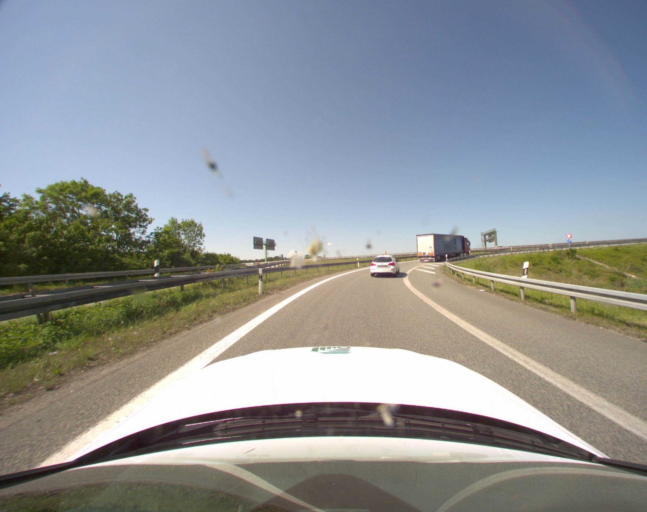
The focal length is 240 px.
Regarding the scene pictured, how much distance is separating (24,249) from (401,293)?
20906 millimetres

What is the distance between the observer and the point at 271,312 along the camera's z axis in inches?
263

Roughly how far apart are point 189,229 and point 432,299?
33.8m

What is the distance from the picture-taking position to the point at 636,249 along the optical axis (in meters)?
46.7

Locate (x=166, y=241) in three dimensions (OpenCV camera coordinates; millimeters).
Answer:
(-18646, -1454, 28003)

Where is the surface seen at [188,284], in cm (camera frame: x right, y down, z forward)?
(-483, 101, 838)

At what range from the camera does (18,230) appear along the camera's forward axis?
14.2 m

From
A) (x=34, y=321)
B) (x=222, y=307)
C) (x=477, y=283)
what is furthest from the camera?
(x=477, y=283)

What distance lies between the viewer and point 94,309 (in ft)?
18.9

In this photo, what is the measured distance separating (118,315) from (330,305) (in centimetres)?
537

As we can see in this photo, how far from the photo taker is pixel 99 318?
5.28m

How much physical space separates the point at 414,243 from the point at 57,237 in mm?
36040

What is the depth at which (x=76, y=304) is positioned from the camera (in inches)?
190

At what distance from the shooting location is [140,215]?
26.4 meters

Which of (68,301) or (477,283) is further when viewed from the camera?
(477,283)

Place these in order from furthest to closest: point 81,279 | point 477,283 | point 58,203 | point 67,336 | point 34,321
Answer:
point 58,203 → point 81,279 → point 477,283 → point 34,321 → point 67,336

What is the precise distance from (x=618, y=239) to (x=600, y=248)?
2413cm

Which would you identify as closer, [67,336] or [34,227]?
[67,336]

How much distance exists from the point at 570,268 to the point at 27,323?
2259 inches

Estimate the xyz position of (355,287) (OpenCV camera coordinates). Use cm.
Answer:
(132, 157, 1168)

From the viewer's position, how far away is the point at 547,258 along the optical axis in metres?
42.7

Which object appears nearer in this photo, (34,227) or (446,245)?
(34,227)

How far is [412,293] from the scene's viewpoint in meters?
9.76
